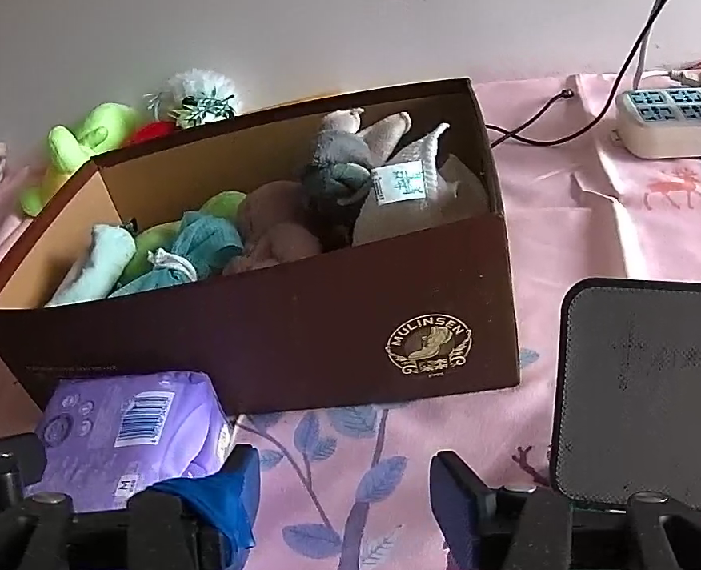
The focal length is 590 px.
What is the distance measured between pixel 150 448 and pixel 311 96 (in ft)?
1.847

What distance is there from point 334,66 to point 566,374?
1.924ft

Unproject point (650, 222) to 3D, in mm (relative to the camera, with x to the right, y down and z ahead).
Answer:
(219, -48, 399)

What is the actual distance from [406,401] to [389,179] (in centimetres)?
12.0

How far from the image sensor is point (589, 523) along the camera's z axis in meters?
0.085

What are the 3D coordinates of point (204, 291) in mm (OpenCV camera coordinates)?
(-67, 3, 270)

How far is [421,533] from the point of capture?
25.8cm

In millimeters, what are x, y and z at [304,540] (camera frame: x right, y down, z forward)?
(-22, 122, 269)

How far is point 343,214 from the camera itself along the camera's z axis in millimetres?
341

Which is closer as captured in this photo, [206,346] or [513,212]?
[206,346]

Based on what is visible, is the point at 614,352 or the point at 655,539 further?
the point at 614,352

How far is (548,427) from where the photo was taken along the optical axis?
11.26 inches

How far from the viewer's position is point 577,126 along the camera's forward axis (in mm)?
537

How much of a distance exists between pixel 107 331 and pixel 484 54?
548 mm

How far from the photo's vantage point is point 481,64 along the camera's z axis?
66.4 cm

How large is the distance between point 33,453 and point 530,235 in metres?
0.358

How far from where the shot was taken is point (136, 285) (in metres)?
0.331

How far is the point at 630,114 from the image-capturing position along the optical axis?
1.553 feet

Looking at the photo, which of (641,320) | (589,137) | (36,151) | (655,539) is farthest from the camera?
(36,151)

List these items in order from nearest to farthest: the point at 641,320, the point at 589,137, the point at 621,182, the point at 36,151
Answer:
the point at 641,320
the point at 621,182
the point at 589,137
the point at 36,151

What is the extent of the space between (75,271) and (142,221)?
0.138m

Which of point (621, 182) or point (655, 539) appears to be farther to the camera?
point (621, 182)

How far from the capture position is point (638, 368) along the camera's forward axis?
0.185 m
